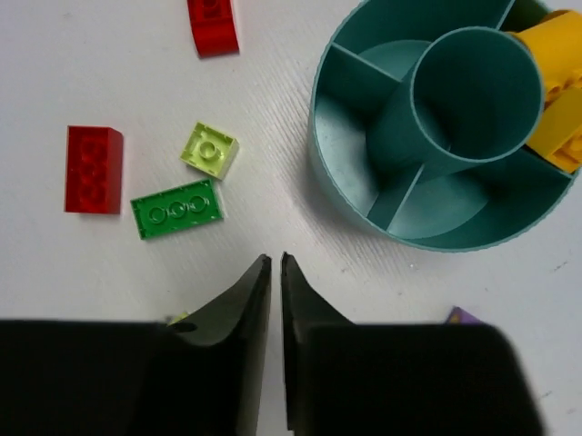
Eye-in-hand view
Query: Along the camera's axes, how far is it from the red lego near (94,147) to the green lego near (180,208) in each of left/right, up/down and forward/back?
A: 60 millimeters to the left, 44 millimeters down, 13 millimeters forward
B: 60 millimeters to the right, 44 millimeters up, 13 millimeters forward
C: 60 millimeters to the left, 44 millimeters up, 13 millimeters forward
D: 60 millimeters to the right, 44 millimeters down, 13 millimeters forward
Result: D
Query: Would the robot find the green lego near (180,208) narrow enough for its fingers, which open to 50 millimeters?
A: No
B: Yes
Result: B
